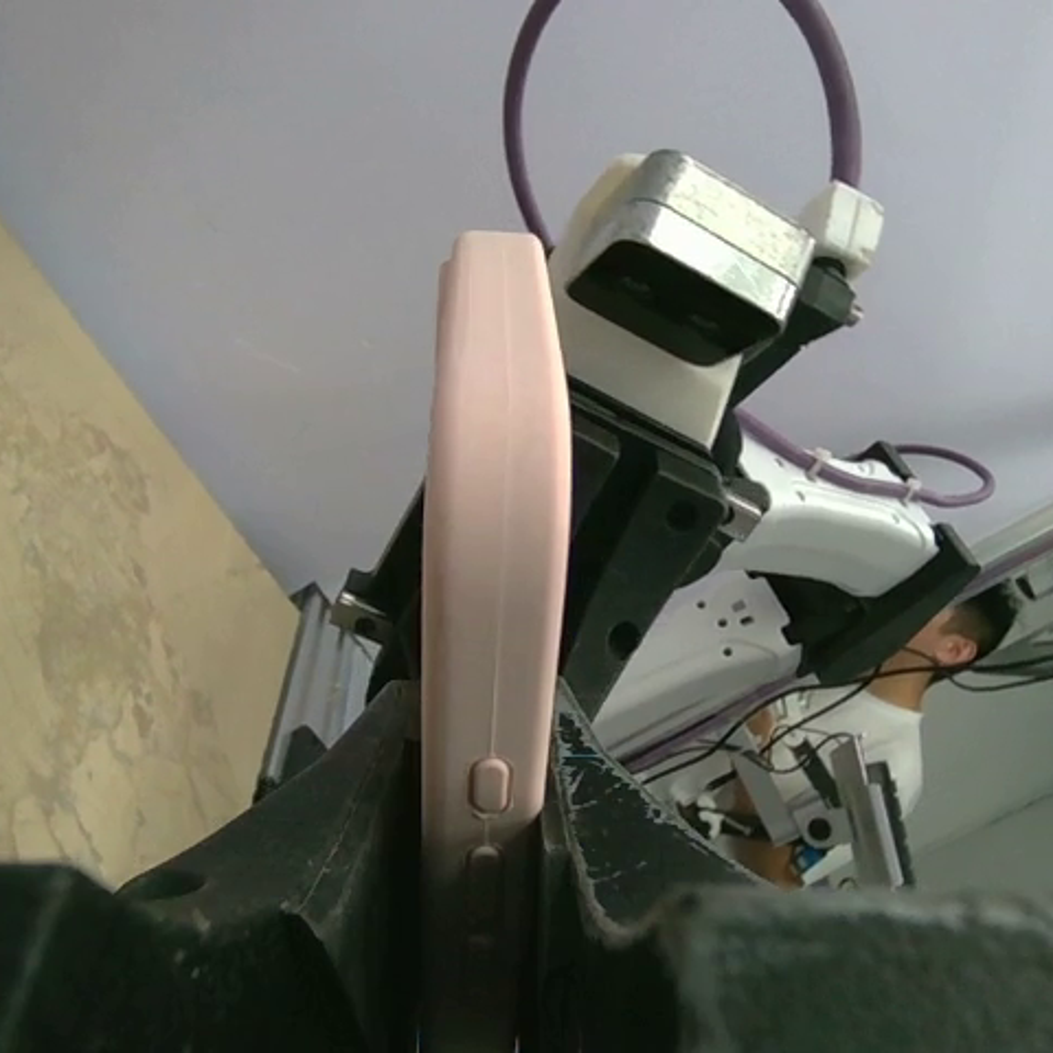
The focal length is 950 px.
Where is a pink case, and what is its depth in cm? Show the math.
Pixel: (499, 472)
Edge pixels: (421, 641), (557, 644)
Span in pixels = sqrt((557 - 421)**2 + (644 - 641)**2) = 136 px
Real span ~ 1.2 cm
Depth = focal length * real span / span in pixels = 950 * 1.2 / 136 = 8.4 cm
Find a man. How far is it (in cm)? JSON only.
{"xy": [964, 641], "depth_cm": 88.4}
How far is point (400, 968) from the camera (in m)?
0.09
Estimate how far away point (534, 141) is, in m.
0.71
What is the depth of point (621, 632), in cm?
22.9
